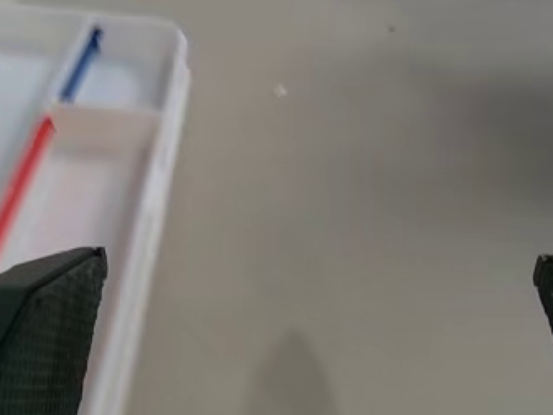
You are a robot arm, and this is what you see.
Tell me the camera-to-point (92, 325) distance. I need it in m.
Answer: roughly 0.097 m
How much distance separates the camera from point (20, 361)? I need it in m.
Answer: roughly 0.069 m
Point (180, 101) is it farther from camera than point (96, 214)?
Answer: yes
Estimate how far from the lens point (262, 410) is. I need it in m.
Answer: roughly 0.141 m
